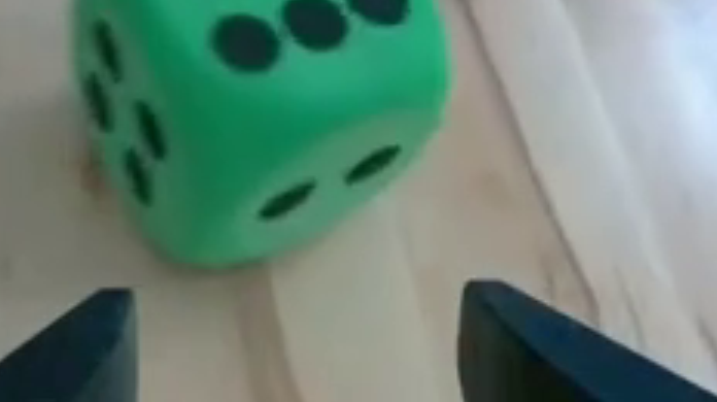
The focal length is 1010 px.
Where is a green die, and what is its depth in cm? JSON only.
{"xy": [261, 38], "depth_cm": 23.4}
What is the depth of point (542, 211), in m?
0.32
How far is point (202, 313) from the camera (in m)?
0.28
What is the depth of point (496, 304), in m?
0.10
